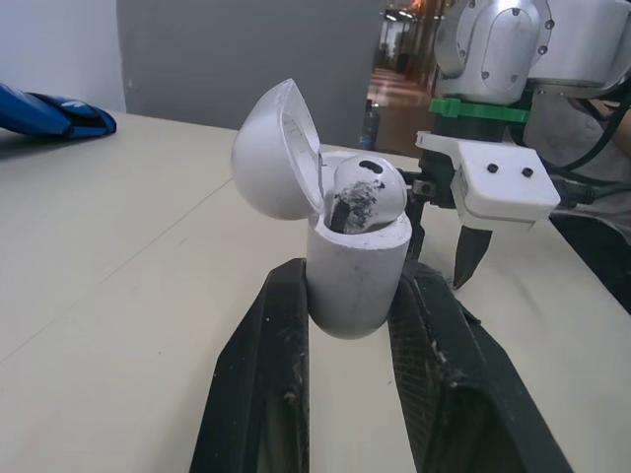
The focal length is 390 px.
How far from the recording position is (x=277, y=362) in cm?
6.2

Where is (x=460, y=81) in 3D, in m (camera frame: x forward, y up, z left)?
(0.235, 0.095, -0.088)

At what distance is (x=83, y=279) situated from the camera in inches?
10.19

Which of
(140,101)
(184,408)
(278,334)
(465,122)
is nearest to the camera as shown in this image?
(278,334)

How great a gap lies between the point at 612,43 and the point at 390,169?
0.236m

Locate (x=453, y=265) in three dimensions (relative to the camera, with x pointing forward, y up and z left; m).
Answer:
(0.327, -0.024, -0.115)

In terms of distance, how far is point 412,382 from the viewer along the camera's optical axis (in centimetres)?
7.0

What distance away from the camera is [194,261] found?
29.4 centimetres

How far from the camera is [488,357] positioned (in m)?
0.062

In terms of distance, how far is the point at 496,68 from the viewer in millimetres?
224

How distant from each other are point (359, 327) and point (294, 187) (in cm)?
3.3

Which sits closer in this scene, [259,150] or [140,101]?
[259,150]

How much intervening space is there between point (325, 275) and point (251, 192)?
2.1cm

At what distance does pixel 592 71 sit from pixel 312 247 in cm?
24.1

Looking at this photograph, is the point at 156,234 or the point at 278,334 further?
the point at 156,234

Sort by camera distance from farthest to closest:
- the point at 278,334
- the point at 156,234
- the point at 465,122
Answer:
the point at 156,234, the point at 465,122, the point at 278,334

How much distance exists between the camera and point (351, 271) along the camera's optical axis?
7.1cm

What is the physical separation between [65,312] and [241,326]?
21.2 centimetres

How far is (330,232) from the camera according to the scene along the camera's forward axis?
2.84 inches

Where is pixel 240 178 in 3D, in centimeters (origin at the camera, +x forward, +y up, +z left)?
(7.1, 1.1, 1.4)

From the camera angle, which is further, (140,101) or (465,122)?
(140,101)

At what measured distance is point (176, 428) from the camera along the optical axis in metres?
0.173

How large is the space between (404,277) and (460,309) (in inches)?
0.52
